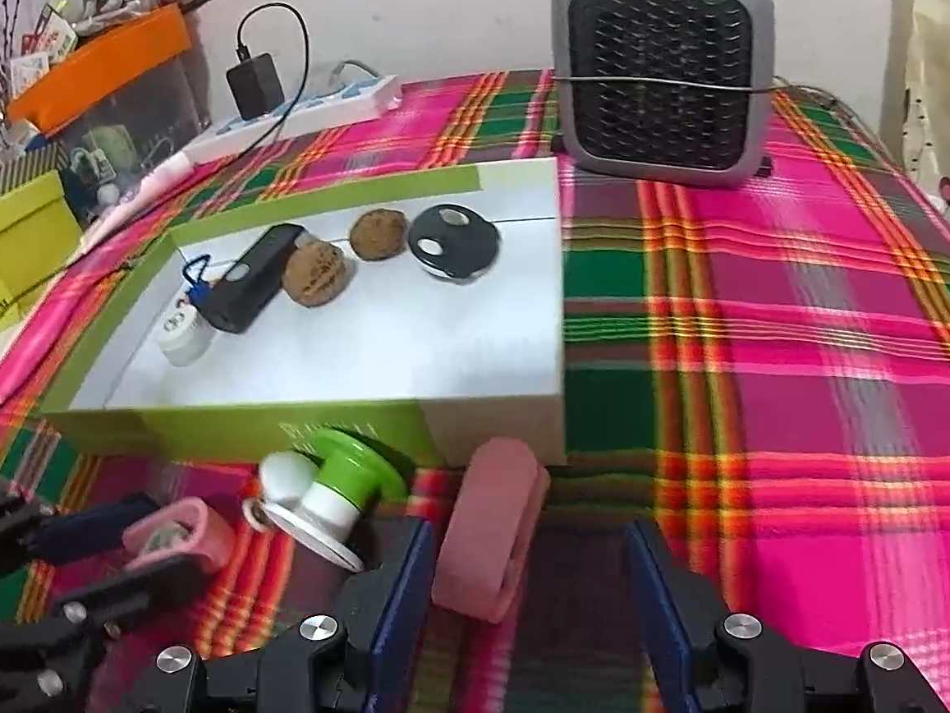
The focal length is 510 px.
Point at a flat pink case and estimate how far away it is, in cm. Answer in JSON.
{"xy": [490, 537], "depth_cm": 12.3}
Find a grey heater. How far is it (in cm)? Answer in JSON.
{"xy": [664, 85], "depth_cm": 21.1}
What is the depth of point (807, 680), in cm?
6.3
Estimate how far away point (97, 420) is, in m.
0.155
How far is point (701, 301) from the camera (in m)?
0.199
